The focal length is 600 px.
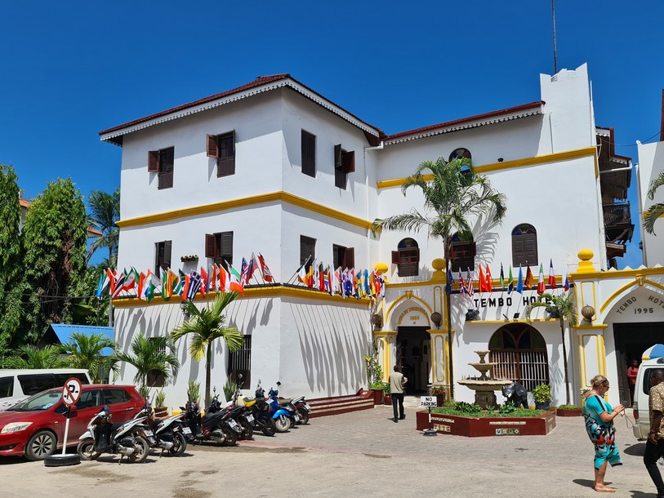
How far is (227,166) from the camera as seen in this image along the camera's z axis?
20.8 m

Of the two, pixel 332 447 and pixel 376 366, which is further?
pixel 376 366

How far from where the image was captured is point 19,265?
27104 millimetres

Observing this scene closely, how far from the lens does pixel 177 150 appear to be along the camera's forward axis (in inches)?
868

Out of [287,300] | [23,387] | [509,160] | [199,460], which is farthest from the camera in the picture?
[509,160]

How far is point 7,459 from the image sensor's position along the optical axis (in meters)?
12.1

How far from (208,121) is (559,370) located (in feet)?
48.3

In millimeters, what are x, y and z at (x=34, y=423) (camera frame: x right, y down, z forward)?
(-5915, 3468, 11868)

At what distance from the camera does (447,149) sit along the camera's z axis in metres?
23.4

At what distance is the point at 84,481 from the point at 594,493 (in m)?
7.76

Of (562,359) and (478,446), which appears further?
(562,359)

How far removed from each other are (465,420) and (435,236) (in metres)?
8.99

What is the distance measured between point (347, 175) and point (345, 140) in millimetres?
1341

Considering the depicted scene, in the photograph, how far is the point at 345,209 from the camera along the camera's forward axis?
2251 centimetres

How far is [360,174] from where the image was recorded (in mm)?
23563

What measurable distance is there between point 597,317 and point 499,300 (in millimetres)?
3208

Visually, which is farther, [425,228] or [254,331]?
[425,228]

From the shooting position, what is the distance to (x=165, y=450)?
12191mm

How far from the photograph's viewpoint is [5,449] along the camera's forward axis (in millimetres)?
11482

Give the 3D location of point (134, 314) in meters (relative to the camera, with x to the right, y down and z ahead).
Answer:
(-7.27, 2.42, 22.06)

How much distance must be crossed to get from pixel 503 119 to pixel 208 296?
12.3m

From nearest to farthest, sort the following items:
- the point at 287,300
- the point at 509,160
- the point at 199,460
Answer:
the point at 199,460
the point at 287,300
the point at 509,160

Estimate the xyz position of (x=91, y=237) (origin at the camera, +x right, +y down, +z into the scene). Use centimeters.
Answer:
(-1616, -79, 4031)
